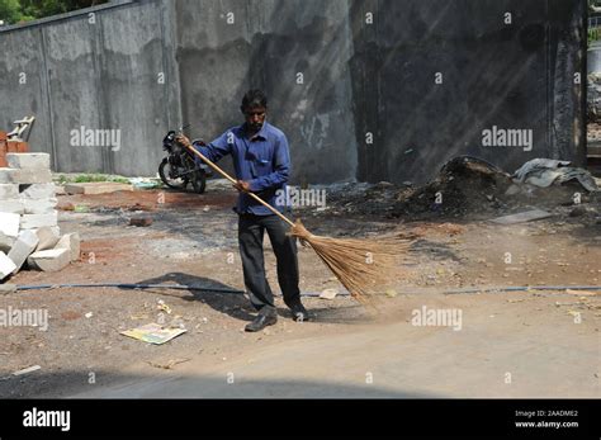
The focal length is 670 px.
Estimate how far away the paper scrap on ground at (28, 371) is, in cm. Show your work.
Edges: (13, 374), (40, 366)
Real size ≈ 19.7 cm
Size in pixels = √((40 − 13)² + (374 − 366)²) = 28 px
Depth = focal length × real size ÷ size in pixels = 670 × 19.7 ÷ 28 = 471.4 cm
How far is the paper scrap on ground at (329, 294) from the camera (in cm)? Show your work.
Edges: (319, 294), (337, 294)
Real size ≈ 15.7 cm
Size in pixels = 337 − 319 = 18 px
Depth = focal length × real size ÷ size in pixels = 670 × 15.7 ÷ 18 = 584.4 cm
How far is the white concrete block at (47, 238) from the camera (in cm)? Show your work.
Edges: (36, 234), (60, 234)
Real size ≈ 24.1 cm
Size in pixels = 60 − 36 = 24 px
Depth = focal length × real size ÷ size in pixels = 670 × 24.1 ÷ 24 = 672.8 cm
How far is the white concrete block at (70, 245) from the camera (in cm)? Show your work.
Edges: (71, 232), (71, 261)
Real size ≈ 30.1 cm
Size in pixels = 261 − 232 = 29 px
Depth = focal length × real size ÷ size in pixels = 670 × 30.1 ÷ 29 = 695.4 cm
